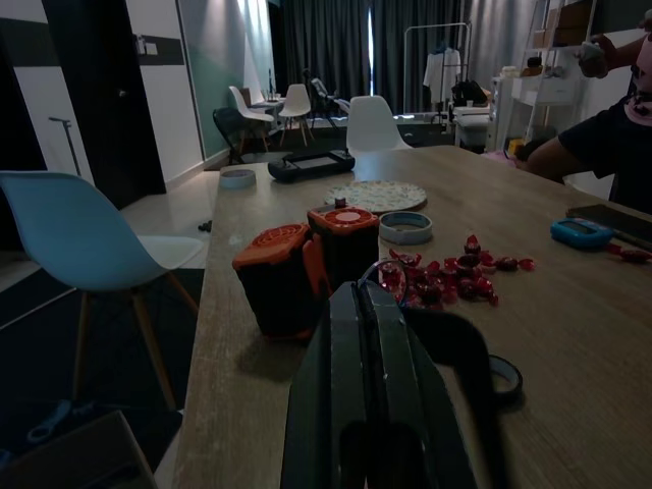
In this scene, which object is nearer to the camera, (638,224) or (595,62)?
(638,224)

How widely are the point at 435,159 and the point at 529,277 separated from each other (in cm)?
60.9

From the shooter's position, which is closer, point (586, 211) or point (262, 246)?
point (262, 246)

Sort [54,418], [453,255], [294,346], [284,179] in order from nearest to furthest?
1. [294,346]
2. [453,255]
3. [284,179]
4. [54,418]

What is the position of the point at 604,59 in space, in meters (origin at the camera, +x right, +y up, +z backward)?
(0.740, 0.507, -1.093)

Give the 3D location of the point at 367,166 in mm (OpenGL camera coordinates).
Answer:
(96, 199, -1005)

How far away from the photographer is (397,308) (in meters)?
0.089

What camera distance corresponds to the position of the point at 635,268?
48.7 centimetres

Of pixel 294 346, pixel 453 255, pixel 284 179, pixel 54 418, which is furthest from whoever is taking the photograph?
pixel 54 418

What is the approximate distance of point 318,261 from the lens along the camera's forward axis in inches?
15.80

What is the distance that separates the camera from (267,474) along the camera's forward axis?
0.268 meters

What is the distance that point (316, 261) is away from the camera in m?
0.396

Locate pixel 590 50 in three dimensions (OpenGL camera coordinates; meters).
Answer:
(0.704, 0.533, -1.096)

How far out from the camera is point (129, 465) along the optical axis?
101.2 cm

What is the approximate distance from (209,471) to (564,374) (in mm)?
284

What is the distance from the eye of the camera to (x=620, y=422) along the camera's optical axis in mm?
290

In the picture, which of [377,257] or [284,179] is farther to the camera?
[284,179]

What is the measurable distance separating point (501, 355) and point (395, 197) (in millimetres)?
441

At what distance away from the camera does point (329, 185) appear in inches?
34.66

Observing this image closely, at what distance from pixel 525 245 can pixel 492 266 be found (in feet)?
0.299

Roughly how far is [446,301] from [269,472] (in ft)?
0.851

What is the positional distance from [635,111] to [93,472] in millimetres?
1641

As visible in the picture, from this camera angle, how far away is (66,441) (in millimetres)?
940
